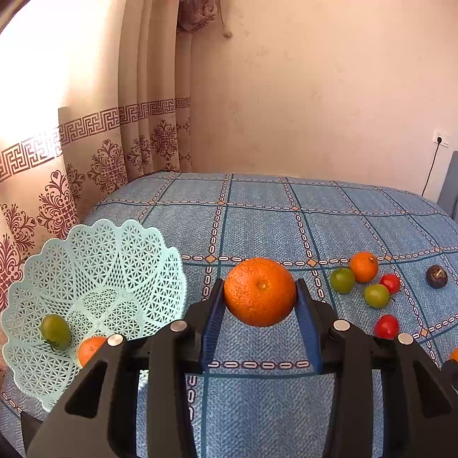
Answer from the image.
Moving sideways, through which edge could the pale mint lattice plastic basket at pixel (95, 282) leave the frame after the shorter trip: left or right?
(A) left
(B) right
(A) left
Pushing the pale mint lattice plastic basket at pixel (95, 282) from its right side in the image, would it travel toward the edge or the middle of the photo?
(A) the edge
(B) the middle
(A) the edge
